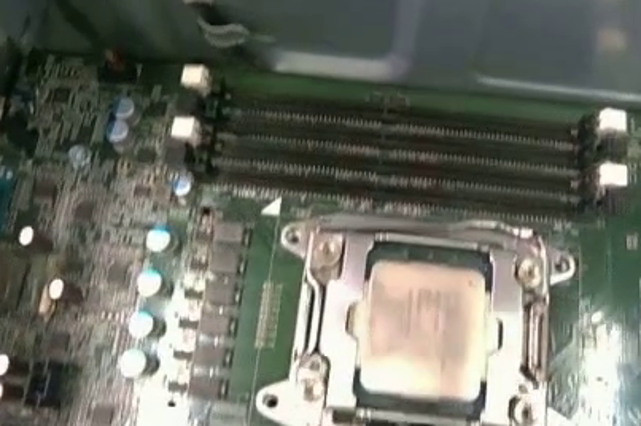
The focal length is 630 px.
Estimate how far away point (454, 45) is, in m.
0.214
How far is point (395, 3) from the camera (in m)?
0.199
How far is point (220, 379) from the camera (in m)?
0.205
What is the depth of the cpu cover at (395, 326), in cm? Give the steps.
Real span ≈ 8.3 cm
Edges: (297, 321), (548, 335)
Span in pixels = √((548 - 297)² + (335 - 321)²) = 251 px
Depth = focal length · real span / span in pixels = 630 · 8.3 / 251 = 20.8 cm
